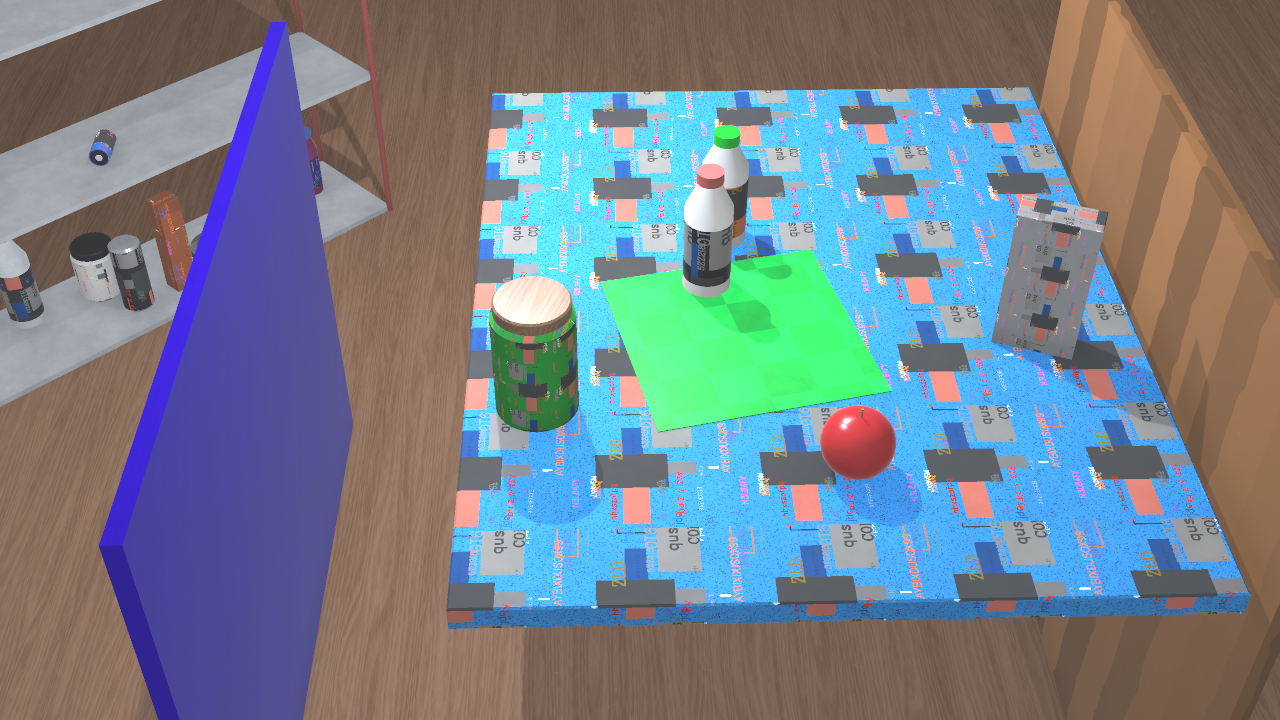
The 3D distance between the jar located at 534,354 and the spot at 727,289 comes to 1 foot.
Checking the spot at 737,137 against the jar located at 534,354, the farther from the camera turns out to be the spot at 737,137.
Depth comparison of the spot at 279,378 and the spot at 852,498: the farther is the spot at 279,378.
Of the spot at 136,159 and the bottle located at 708,234, the lower depth value goes to the bottle located at 708,234.
Seen from the camera, the box located at 1048,276 lies at a depth of 5 feet.
Measured from the camera, the spot at 727,289 is 6 feet away.
